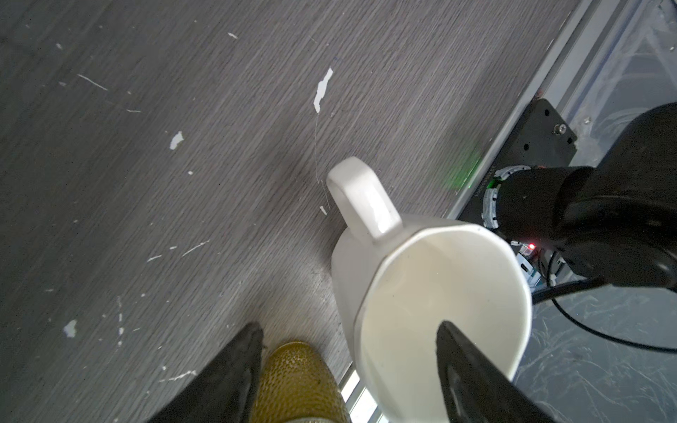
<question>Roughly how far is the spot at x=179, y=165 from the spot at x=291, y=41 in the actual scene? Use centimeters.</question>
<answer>Approximately 12.0 cm.</answer>
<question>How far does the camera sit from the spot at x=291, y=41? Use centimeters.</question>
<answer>Approximately 18.1 cm.</answer>
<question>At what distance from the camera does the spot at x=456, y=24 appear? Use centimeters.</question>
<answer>Approximately 21.5 cm.</answer>
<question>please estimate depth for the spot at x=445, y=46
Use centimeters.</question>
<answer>Approximately 21.4 cm.</answer>
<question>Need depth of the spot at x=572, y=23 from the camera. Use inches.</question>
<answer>Approximately 9.7 in.</answer>
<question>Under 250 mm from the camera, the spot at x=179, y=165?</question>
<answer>Yes.</answer>
